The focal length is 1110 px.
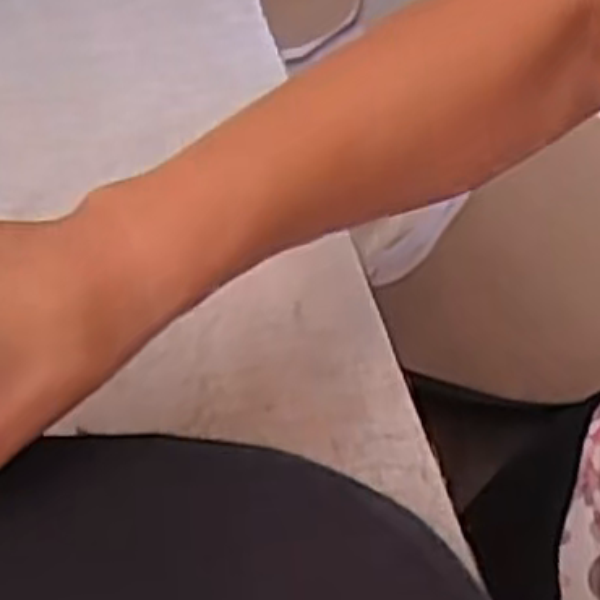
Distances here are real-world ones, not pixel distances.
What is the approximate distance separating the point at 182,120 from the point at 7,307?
0.622 ft

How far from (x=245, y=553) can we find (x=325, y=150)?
12.0cm

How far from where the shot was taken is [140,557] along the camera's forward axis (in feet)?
1.021

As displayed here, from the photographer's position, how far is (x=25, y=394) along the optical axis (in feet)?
1.002

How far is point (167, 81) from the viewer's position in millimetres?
481

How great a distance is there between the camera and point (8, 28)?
50.2cm

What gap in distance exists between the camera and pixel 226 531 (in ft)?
1.028

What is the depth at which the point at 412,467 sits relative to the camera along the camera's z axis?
0.396 metres

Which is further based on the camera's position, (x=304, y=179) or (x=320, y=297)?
(x=320, y=297)

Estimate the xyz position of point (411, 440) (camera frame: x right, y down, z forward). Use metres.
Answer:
(0.040, 0.050, 0.400)

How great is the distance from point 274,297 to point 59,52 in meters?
0.164

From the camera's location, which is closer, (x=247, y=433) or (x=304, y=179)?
(x=304, y=179)

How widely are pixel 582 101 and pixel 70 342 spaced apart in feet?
0.663

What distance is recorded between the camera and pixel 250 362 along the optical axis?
41.7 cm

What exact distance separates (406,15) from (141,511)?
0.602 feet

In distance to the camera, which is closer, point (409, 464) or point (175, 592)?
point (175, 592)

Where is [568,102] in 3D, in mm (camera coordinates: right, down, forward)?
(95, -70, 389)

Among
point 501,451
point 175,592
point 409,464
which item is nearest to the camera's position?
point 175,592

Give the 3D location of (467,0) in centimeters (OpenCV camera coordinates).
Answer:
(5.7, -10.1, 37.1)

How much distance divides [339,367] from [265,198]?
0.107 m

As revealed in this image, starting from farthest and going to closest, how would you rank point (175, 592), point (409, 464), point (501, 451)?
point (501, 451)
point (409, 464)
point (175, 592)

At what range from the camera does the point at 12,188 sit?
46.6 centimetres

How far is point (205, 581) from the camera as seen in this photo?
310 millimetres
